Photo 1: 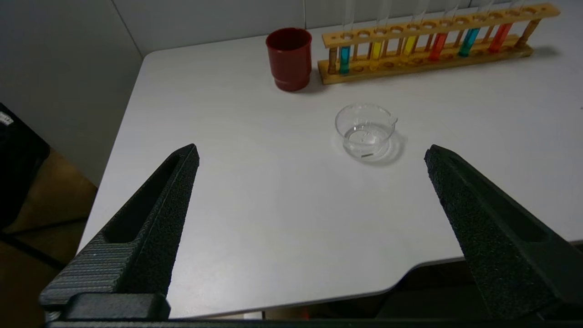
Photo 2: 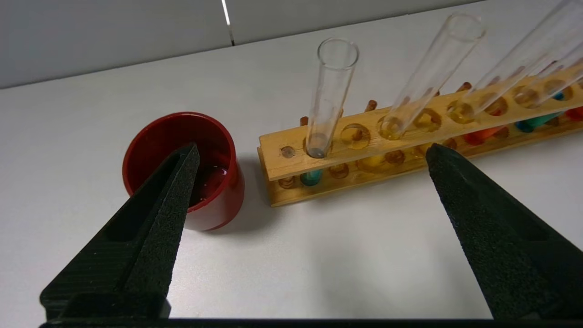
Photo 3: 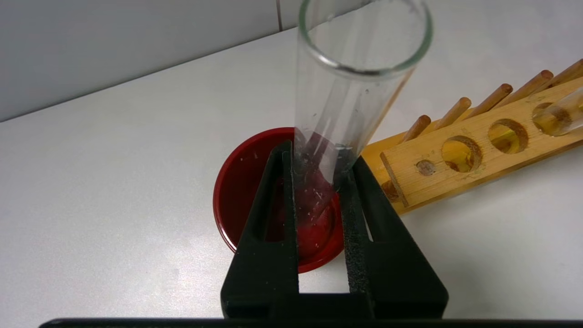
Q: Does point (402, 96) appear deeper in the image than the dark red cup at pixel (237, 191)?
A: Yes
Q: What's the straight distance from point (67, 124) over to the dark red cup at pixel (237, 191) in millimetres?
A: 222
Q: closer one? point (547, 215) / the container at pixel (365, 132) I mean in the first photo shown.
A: point (547, 215)
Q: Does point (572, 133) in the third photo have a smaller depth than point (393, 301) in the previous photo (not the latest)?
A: Yes
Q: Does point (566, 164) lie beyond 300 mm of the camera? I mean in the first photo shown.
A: Yes
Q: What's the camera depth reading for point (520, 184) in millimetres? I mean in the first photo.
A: 389
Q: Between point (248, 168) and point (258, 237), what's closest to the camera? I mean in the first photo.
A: point (258, 237)
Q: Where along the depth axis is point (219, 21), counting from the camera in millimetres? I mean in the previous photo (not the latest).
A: 339
